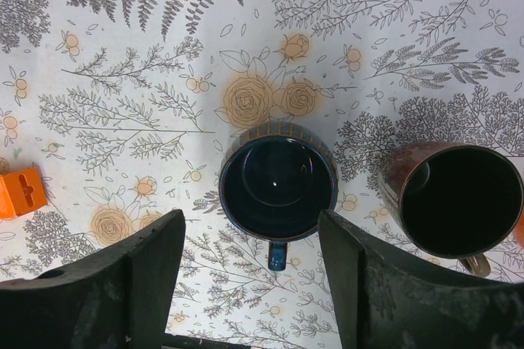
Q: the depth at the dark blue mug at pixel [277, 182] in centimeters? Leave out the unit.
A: 26.6
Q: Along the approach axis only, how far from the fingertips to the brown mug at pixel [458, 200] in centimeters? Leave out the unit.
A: 4.6
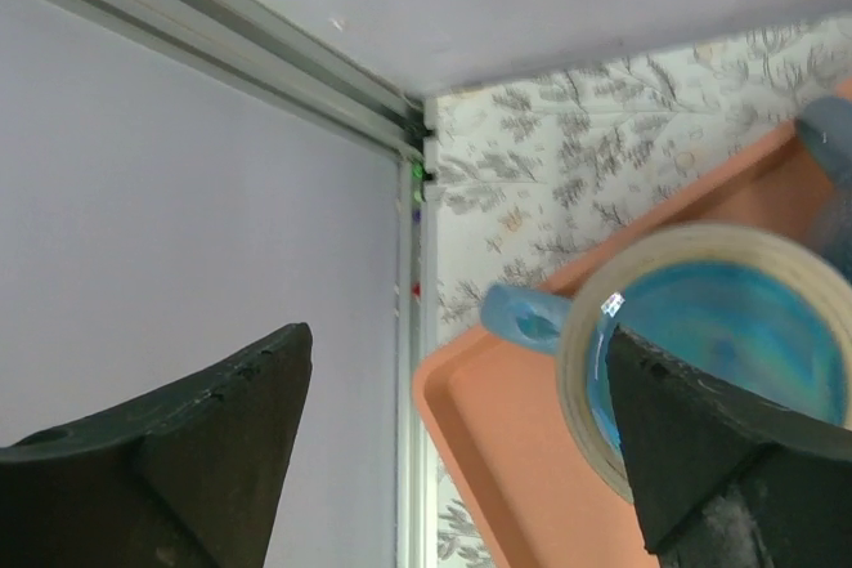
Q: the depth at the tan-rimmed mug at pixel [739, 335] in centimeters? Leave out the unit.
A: 14.4
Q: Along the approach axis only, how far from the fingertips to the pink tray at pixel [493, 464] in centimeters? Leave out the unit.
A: 2.5
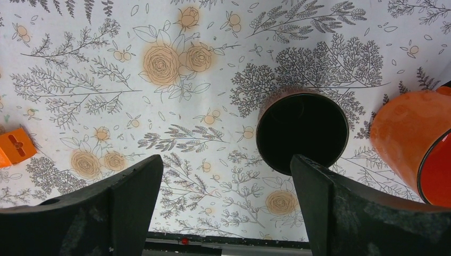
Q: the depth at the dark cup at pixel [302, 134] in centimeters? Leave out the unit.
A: 23.3
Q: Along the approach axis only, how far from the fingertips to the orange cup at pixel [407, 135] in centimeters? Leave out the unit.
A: 3.7
